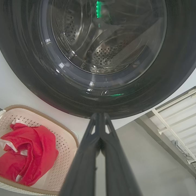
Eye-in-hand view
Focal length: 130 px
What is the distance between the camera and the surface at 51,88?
Around 40.8 cm.
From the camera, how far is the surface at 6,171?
Roughly 35.2 cm from the viewpoint.
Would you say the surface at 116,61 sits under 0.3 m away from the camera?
nope
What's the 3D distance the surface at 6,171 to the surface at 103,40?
Roughly 45.2 cm in a straight line.
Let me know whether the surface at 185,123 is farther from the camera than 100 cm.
yep
